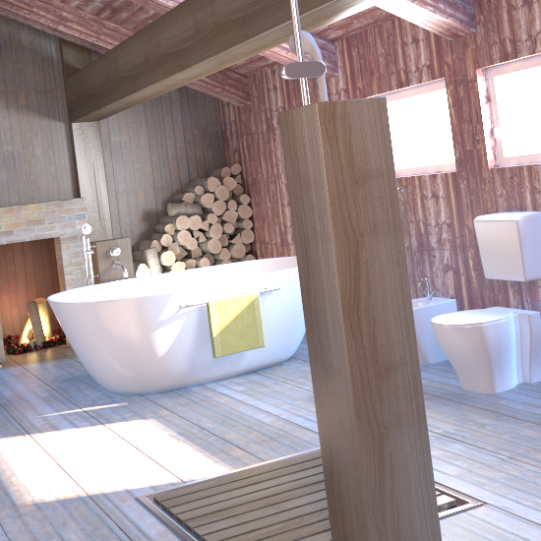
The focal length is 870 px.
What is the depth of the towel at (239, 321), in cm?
549.6
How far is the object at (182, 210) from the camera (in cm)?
794.1
